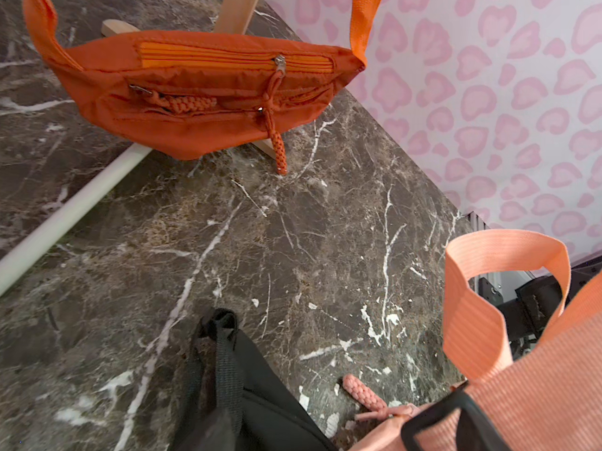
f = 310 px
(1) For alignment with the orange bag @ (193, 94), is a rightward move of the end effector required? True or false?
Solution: False.
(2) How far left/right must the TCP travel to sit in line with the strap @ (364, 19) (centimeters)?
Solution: From here, 2.3 centimeters right.
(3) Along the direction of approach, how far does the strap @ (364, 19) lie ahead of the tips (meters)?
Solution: 0.344 meters more.
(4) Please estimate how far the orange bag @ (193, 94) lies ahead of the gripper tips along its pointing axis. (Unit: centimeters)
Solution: 26.4 centimeters more.
